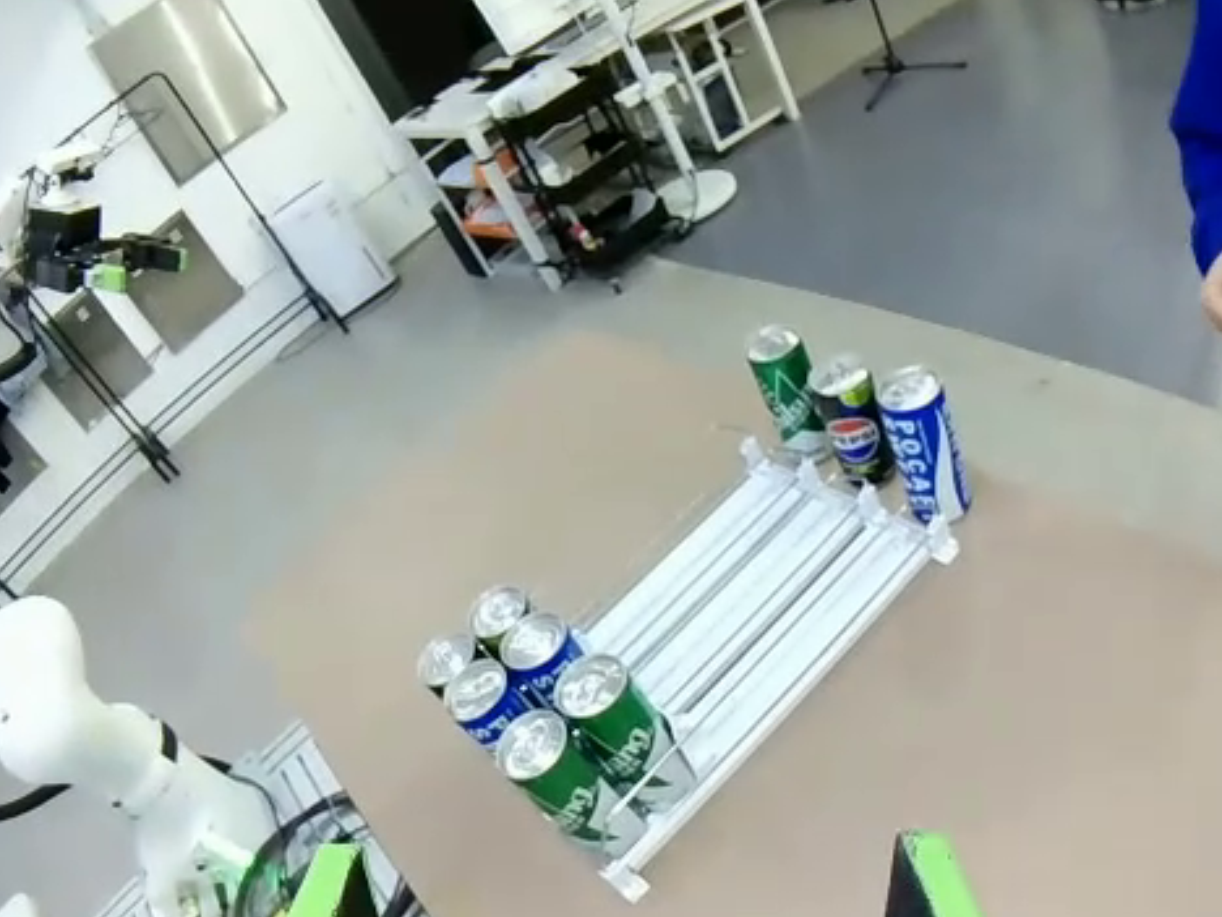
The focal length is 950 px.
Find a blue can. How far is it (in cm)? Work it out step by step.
Pixel: (481, 698)
Edge pixels: (462, 726), (508, 680)
Size in pixels = √((508 − 462)² + (726 − 680)²) = 65 px
Physical size ≈ 4.6 cm
Depth = focal length × physical size ÷ size in pixels = 950 × 4.6 ÷ 65 = 67.2 cm
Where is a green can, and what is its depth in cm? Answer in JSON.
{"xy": [776, 353], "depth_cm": 80.3}
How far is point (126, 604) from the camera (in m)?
3.24
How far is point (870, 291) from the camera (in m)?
2.62
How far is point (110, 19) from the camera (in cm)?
316.3
